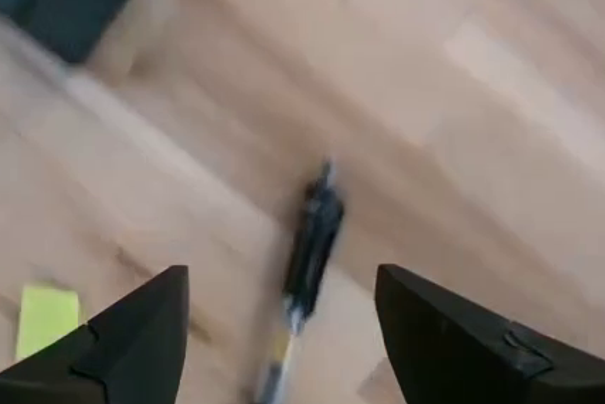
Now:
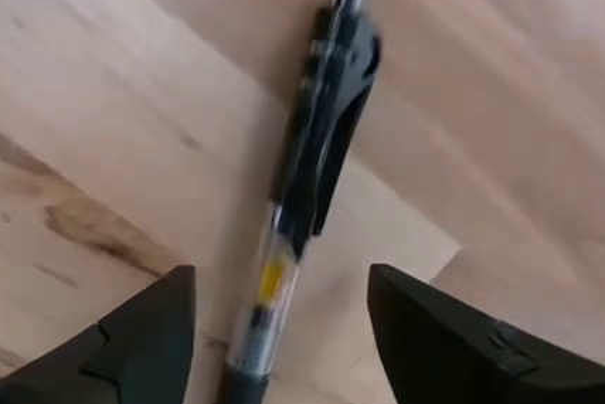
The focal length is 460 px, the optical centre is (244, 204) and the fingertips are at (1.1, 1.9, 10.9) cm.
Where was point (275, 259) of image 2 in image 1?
[284, 333]
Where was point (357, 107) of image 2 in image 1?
[332, 237]
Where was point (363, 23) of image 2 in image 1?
[333, 193]
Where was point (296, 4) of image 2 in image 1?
[294, 180]
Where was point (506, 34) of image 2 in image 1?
[421, 196]
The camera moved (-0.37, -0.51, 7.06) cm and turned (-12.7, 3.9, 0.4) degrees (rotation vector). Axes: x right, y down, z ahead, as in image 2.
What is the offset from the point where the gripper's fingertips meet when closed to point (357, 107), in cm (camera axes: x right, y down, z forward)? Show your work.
In image 1: (332, 237)
Lens distortion: small
Without the rotation = (332, 237) rotated by (12.7, -3.9, -0.4) degrees = (300, 134)
Disparity in x = 300 - 357 = -57 px
Pixels from centre = 300 - 244 = 56 px
Depth = (focal length * move right - pixels from centre * move ahead) / disparity = (460 * (-0.37) - 56 * 7.06) / (-57) = (-170.2 - 395.36) / (-57) = -565.56 / (-57) = 9.9 cm
Right of the camera = (x - centre x) * depth / focal length = (357 - 244) * 9.9 / 460 = 2.4 cm
Down from the camera = (y - centre y) * depth / focal length = (107 - 204) * 9.9 / 460 = -2.1 cm
From the fingertips = (right, down, depth) - fingertips = (2.4, -2.1, 9.9) - (1.1, 1.9, 10.9) = (1.3, -4.0, -1.0) cm
If I closed now, would that point be between the fingertips? no
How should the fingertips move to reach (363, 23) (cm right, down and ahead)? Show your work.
In image 1: (333, 193)
Lens distortion: small
Without the rotation = (333, 193) rotated by (12.7, -3.9, -0.4) degrees = (303, 89)
Disparity in y = 89 - 23 = 66 px
Pixels from centre = 89 - 204 = -115 px
Depth = (focal length * move down - pixels from centre * move ahead) / disparity = (460 * (-0.51) - (-115) * 7.06) / 66 = (-234.6 - (-811.9)) / 66 = 577.3 / 66 = 8.7 cm
Right of the camera = (x - centre x) * depth / focal length = (363 - 244) * 8.7 / 460 = 2.3 cm
Down from the camera = (y - centre y) * depth / focal length = (23 - 204) * 8.7 / 460 = -3.4 cm
From the fingertips = (right, down, depth) - fingertips = (2.3, -3.4, 8.7) - (1.1, 1.9, 10.9) = (1.2, -5.3, -2.2) cm
If I closed now, would that point be between the fingertips? no
